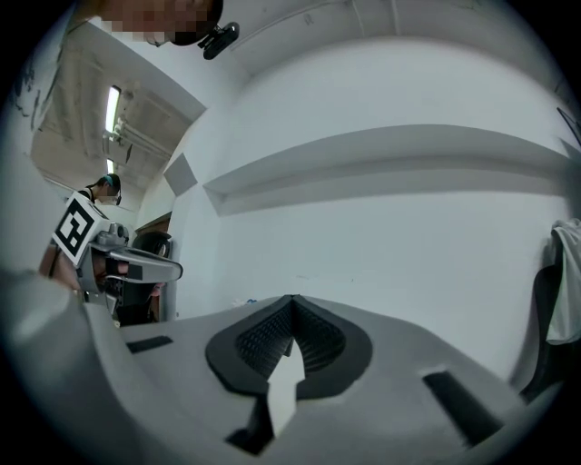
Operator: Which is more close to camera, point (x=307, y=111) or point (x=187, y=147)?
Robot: Point (x=307, y=111)
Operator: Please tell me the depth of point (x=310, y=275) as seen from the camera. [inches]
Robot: 18.4 in
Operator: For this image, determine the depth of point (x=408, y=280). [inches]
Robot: 12.8 in
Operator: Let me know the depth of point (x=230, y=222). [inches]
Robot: 28.6 in
